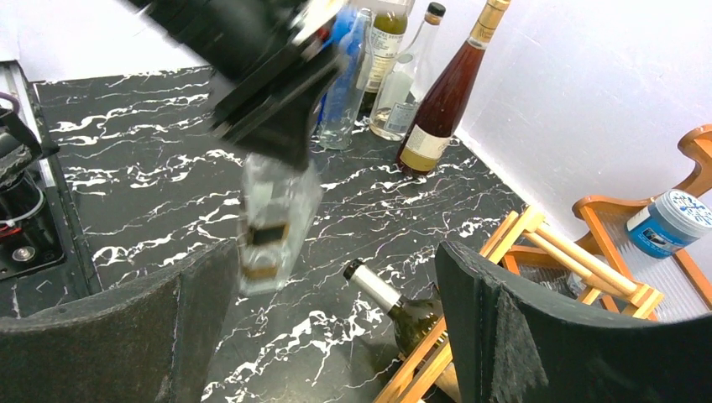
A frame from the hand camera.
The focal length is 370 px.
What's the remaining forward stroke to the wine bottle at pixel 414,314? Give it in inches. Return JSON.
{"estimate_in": 3.2}
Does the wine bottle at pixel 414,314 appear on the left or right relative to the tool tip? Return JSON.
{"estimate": "right"}
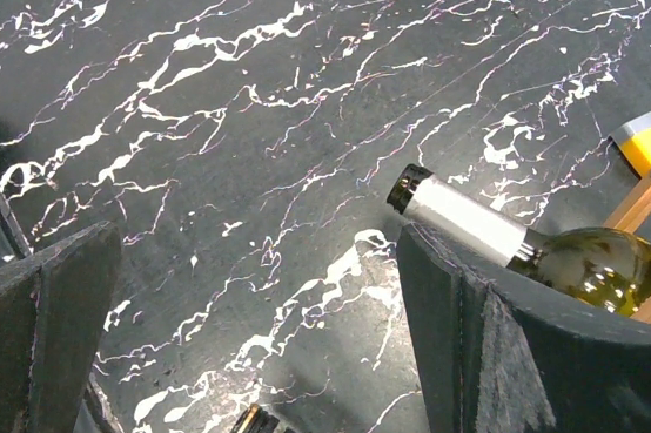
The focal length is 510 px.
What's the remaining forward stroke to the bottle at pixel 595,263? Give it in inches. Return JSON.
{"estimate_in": 1.5}
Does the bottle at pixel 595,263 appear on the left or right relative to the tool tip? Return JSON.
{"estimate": "right"}
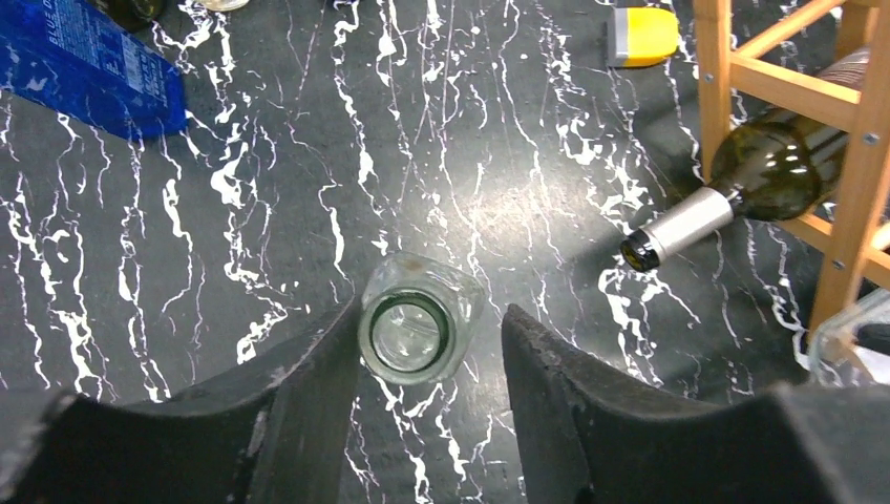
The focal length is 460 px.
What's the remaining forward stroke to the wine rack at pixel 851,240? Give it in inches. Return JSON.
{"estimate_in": 4.0}
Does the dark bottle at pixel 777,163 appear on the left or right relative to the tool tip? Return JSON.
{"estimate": "right"}
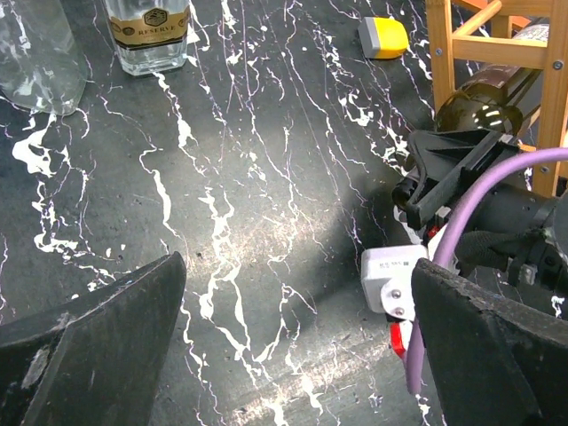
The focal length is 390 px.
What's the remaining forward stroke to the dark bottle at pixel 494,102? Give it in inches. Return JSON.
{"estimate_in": 8.3}
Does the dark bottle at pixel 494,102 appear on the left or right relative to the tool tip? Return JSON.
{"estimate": "right"}
